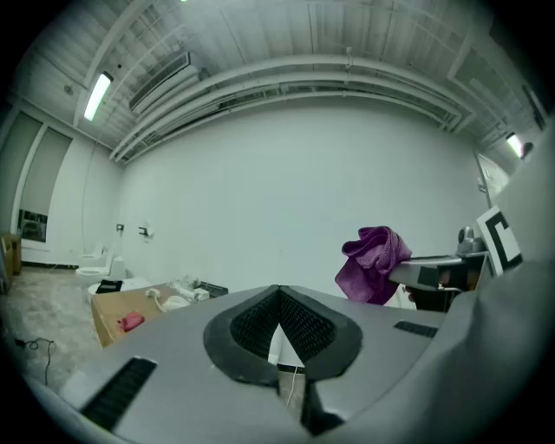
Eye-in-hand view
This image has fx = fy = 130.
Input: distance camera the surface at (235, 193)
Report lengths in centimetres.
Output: 107.5 cm.
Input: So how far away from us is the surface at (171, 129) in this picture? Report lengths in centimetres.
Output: 141.4 cm.
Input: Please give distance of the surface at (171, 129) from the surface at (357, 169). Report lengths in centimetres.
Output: 250.7 cm.
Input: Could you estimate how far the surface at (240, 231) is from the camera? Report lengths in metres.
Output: 1.004 m.
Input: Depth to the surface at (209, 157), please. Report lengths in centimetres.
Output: 123.3 cm.
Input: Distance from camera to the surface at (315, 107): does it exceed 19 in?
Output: Yes.
